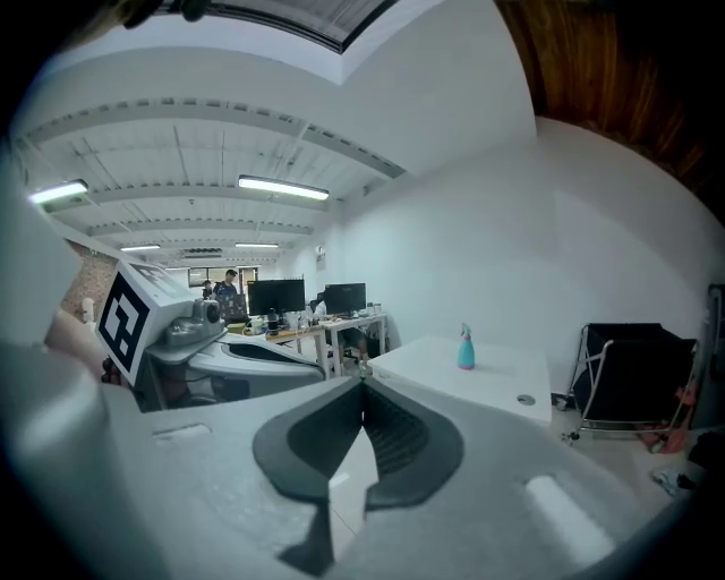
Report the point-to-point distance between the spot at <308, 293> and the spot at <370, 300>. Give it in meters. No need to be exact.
2.3 m.
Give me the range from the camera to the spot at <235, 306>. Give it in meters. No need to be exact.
1.5 m.
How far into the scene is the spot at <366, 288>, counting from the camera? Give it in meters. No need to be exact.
2.7 m.
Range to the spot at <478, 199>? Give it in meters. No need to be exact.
1.4 m.
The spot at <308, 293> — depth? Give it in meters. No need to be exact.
4.3 m.
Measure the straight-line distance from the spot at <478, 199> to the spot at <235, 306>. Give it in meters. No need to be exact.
2.6 m.
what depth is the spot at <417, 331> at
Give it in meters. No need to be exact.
2.0 m.
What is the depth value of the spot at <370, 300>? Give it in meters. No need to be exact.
2.6 m.
